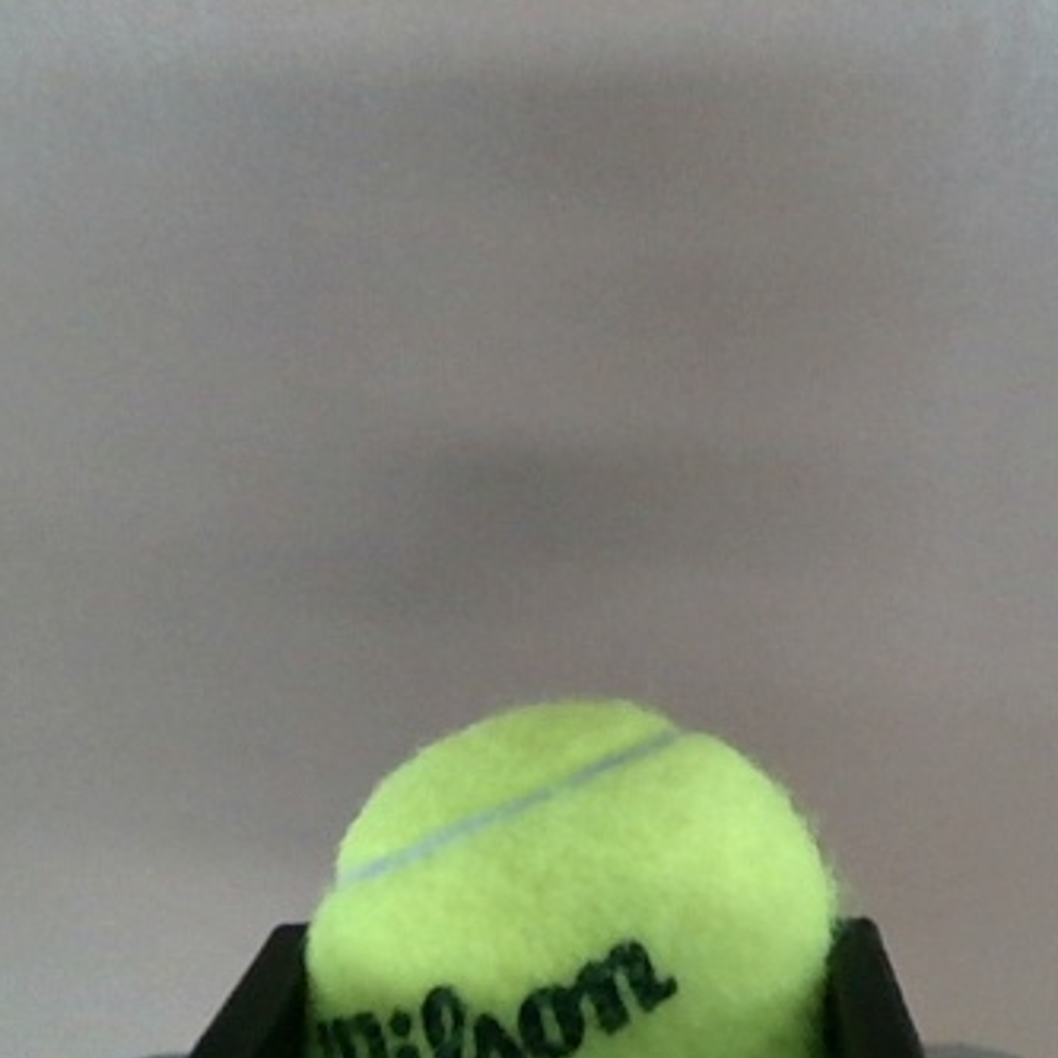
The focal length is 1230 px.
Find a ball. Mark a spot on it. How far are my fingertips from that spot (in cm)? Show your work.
Where the fingertips would meet: at (575, 970), depth: about 16.4 cm
Ball: at (573, 922), depth: about 12.7 cm
Ahead = object depth - fingertip depth = 12.7 - 16.4 = -3.7 cm
Right of the fingertips: about 0.2 cm
Down from the fingertips: about -1.8 cm
Total distance = sqrt(ahead^2 + right^2 + down^2) = sqrt((-3.7)^2 + 0.2^2 + (-1.8)^2) = 4.1 cm
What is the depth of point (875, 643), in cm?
36.7
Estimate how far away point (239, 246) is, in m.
0.359
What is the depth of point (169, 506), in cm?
39.7
